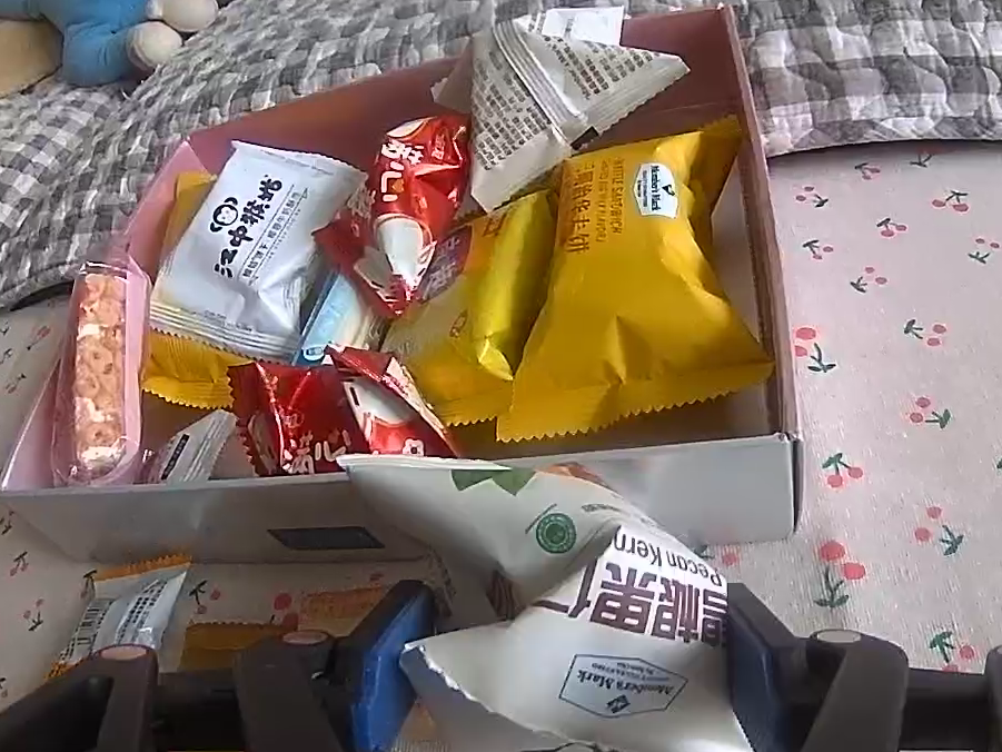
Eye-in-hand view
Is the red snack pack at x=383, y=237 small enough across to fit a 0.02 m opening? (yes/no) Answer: No.
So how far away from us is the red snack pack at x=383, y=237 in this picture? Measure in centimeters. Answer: 25.1 cm or so.
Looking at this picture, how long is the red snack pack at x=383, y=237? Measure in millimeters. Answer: My estimate is 64 mm.
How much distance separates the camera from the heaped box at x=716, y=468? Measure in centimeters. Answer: It's 17.9 cm away.
